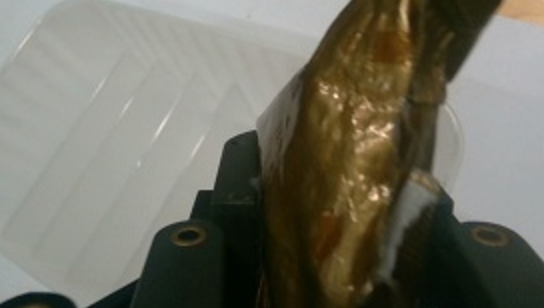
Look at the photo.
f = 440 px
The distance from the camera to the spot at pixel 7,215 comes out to 252 millimeters.
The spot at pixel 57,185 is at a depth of 241 millimeters.
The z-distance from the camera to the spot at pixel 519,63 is 257 millimeters.
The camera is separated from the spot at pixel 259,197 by 79 millimeters.
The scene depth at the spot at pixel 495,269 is 65 millimeters.
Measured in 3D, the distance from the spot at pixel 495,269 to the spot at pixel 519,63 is 235 millimeters.
